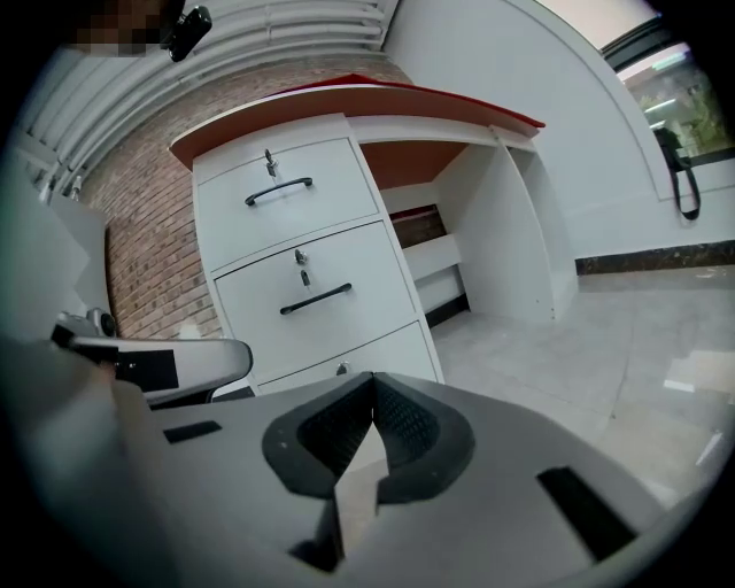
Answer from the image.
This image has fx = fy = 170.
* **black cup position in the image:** Not in the image
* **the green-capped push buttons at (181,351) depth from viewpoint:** Not in frame
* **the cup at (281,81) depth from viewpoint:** Cup not found
